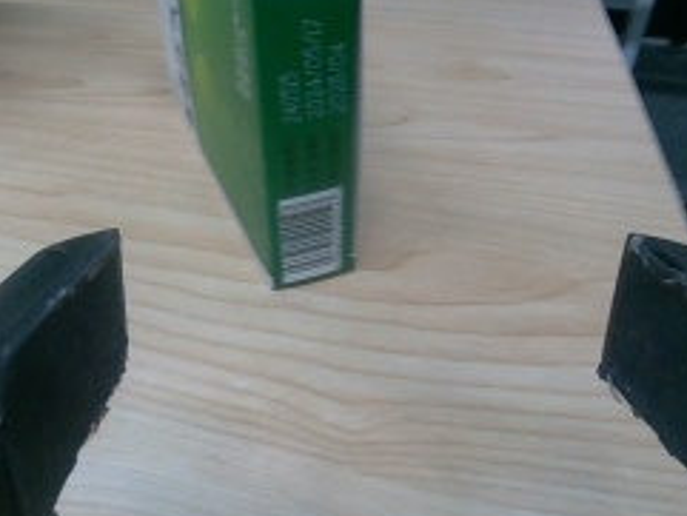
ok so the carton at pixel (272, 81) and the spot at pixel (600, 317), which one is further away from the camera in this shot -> spot at pixel (600, 317)
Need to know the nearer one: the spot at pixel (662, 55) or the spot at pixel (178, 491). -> spot at pixel (178, 491)
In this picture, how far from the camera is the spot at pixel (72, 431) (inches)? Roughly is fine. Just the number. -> 3
